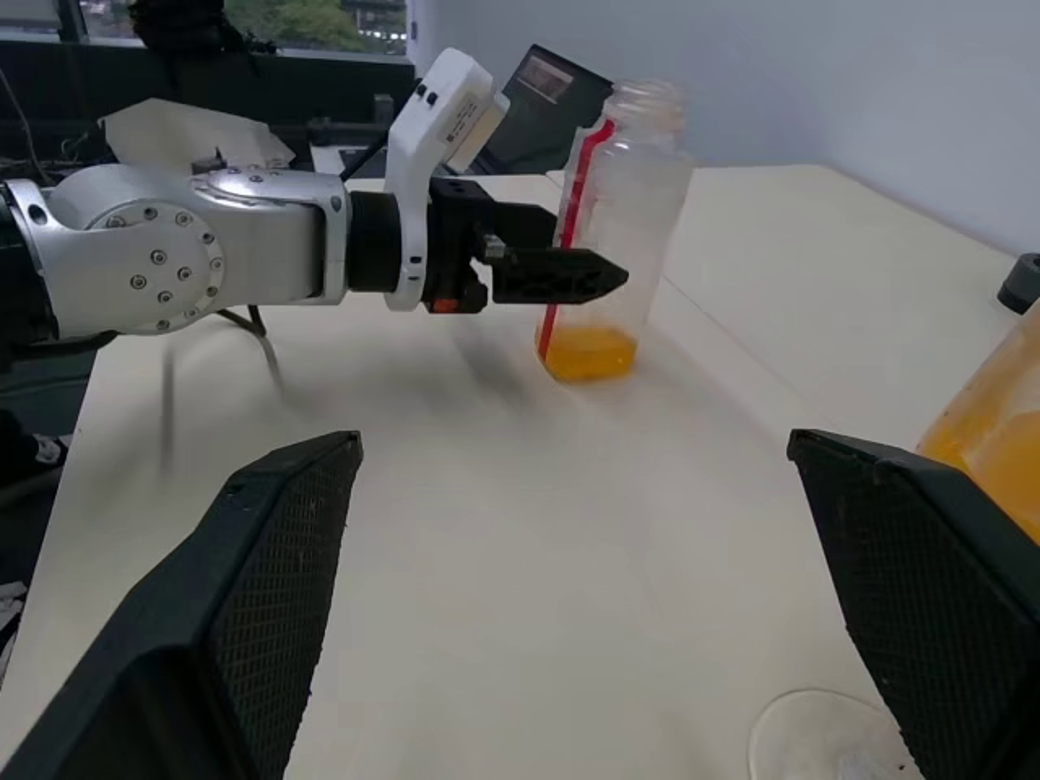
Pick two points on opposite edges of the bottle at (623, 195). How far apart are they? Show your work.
Physical size: about 16.2 cm
Endpoints: (581, 379), (650, 81)
Size in the image = sqrt((650 - 581)^2 + (379 - 81)^2) = 306 px
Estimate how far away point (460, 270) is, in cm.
32.0
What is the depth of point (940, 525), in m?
0.068
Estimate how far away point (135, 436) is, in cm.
30.5
